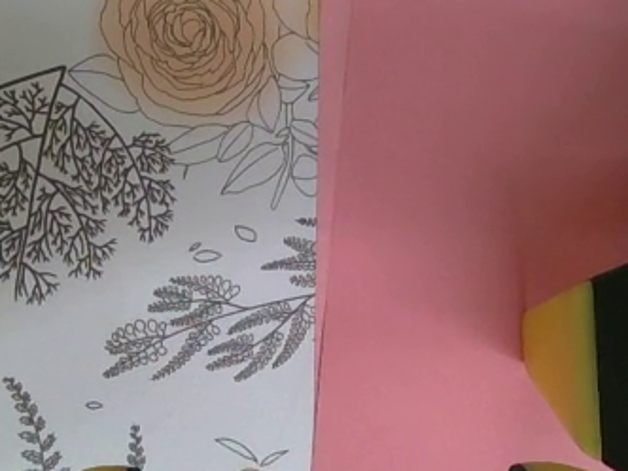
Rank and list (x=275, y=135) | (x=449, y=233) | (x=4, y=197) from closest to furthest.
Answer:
(x=4, y=197)
(x=275, y=135)
(x=449, y=233)

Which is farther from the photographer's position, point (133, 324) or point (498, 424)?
point (498, 424)

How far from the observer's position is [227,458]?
0.554 feet

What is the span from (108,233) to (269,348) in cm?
4.6

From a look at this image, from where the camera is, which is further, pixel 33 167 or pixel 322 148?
pixel 322 148

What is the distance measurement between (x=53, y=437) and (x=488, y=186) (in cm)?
12.1

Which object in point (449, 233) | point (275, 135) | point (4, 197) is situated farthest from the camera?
point (449, 233)

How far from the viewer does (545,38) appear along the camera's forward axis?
201mm

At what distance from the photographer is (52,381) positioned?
0.152 m

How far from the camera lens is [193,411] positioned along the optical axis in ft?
0.541

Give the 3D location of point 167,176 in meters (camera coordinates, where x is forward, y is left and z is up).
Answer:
(0.160, 0.032, 0.013)

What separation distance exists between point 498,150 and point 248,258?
75 mm

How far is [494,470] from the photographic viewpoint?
200 millimetres

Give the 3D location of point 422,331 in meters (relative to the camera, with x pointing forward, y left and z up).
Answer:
(0.188, -0.028, -0.024)

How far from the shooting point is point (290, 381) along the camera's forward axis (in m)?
0.174

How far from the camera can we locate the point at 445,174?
0.620ft

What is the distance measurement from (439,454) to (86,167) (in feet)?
0.375

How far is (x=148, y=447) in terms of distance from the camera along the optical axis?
0.528ft

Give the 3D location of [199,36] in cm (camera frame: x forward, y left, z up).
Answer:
(16.1, 2.5, 4.4)

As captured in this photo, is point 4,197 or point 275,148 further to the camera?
point 275,148

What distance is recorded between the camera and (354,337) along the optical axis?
7.11 inches

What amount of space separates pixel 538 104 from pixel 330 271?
0.249 feet
